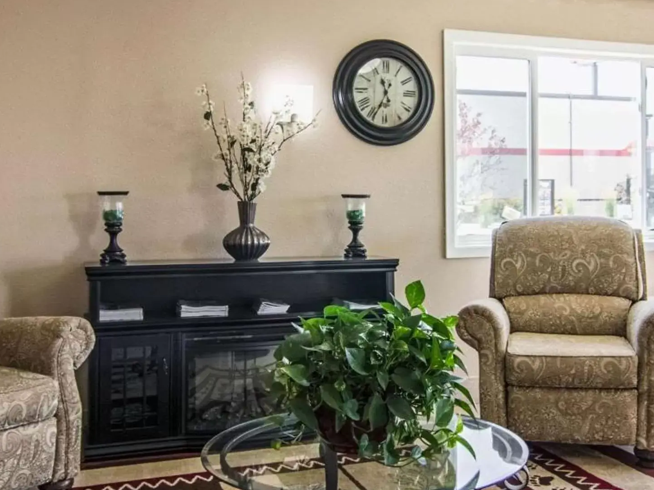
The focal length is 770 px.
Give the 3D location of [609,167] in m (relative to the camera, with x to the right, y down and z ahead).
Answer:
(1.79, -0.49, 4.92)

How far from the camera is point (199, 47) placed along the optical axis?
3914mm

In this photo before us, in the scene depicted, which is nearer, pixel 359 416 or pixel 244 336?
pixel 359 416

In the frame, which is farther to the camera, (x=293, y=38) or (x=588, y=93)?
(x=588, y=93)

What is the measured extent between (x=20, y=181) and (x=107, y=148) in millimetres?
444

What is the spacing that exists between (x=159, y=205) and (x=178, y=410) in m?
1.04

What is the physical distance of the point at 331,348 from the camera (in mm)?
2030

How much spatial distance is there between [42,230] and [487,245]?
8.11 ft

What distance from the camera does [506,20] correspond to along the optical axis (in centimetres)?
452

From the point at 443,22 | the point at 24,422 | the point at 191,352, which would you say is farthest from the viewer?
the point at 443,22

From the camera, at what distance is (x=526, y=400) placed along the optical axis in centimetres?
330

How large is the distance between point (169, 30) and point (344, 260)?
1461 millimetres

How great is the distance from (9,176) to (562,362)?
2663mm

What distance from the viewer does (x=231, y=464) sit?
6.78 feet

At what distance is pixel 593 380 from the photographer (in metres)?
3.26

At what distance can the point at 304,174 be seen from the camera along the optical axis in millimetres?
4119

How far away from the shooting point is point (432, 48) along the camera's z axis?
4.37 meters

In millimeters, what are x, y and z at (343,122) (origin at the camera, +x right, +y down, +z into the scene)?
(86, -668, 4185)

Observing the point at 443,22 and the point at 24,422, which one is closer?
the point at 24,422

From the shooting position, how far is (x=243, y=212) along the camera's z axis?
3.76 metres

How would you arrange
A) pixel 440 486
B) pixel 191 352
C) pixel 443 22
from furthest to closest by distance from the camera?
1. pixel 443 22
2. pixel 191 352
3. pixel 440 486

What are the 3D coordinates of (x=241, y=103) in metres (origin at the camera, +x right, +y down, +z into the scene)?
(-0.45, -0.74, 3.98)

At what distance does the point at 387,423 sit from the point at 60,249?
2292 mm
